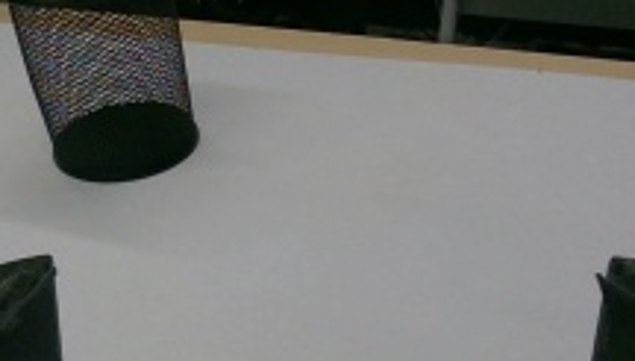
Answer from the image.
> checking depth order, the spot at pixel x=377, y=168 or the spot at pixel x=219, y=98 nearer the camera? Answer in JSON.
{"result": "spot at pixel x=377, y=168"}
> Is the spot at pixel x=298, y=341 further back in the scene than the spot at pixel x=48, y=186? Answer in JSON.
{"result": false}
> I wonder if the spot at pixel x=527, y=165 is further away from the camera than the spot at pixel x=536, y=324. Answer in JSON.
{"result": true}
